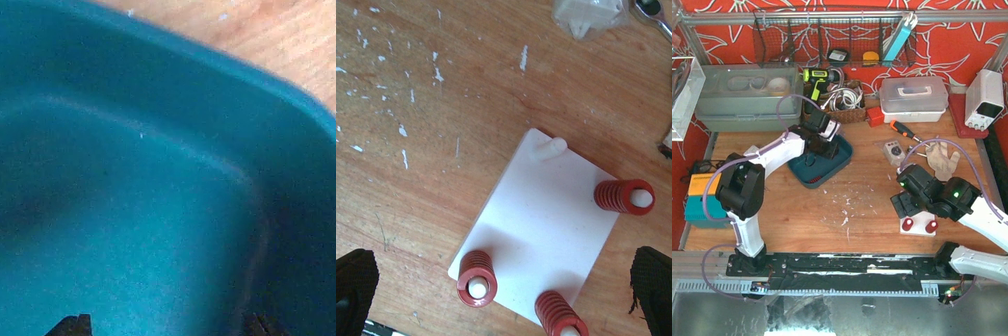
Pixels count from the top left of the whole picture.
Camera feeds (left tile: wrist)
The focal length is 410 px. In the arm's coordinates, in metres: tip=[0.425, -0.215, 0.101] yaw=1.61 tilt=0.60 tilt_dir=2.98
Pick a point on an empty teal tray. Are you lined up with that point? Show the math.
Empty teal tray: at (135, 217)
Spot straight below the gripper: (143, 295)
Error right in the image ≈ -0.004 m
Error up in the image ≈ 0.033 m
Image right, in the arm's axes = (cos(yaw), sin(yaw)) = (cos(1.61), sin(1.61)) = (-0.039, 0.999)
Image up, in the arm's axes = (-sin(yaw), cos(yaw)) = (-0.999, -0.039)
Move = error right * image right + error up * image up = -0.004 * (-0.039, 0.999) + 0.033 * (-0.999, -0.039) = (-0.033, -0.005) m
Target = tip + move = (0.425, -0.215) + (-0.033, -0.005) = (0.392, -0.220) m
Length of the move = sqrt((-0.033)^2 + (-0.005)^2) = 0.033 m
Lined up (within 0.02 m)? 0.033 >= 0.02, so no
